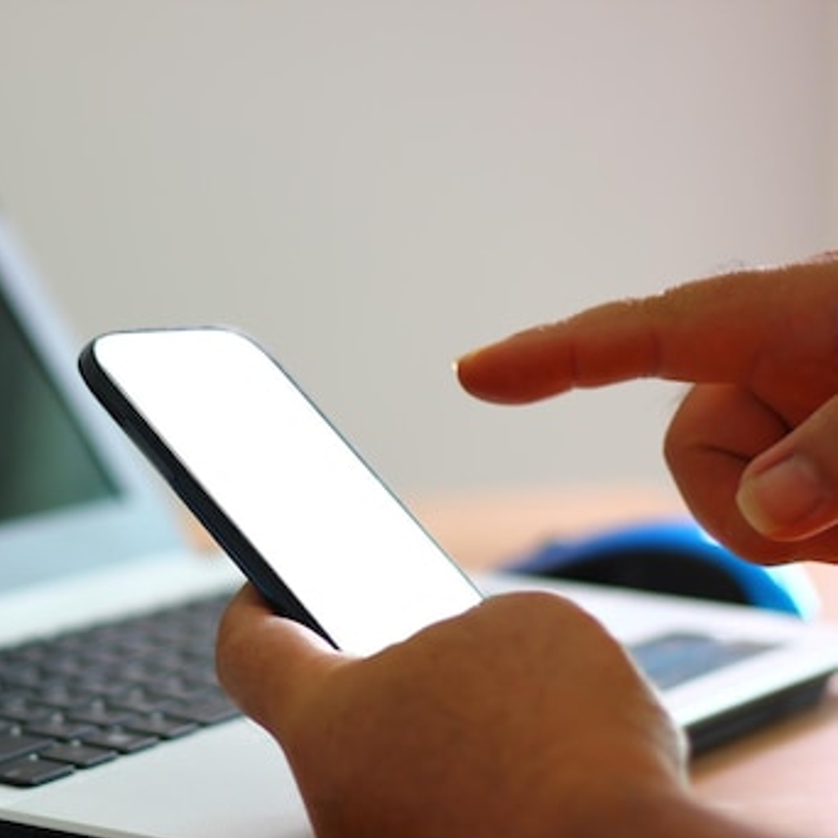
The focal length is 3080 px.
How far does the smartphone at [275, 486] lie from the point of view of this shot? Measure in metres. Answer in a sentence. -> The camera's distance to the smartphone at [275, 486] comes out to 0.690 m.
Between the computer mouse at [672, 567] and the smartphone at [275, 486], how far is it? Measure in metres. Answer in a sentence. -> From the smartphone at [275, 486] to the computer mouse at [672, 567] it is 0.268 m.
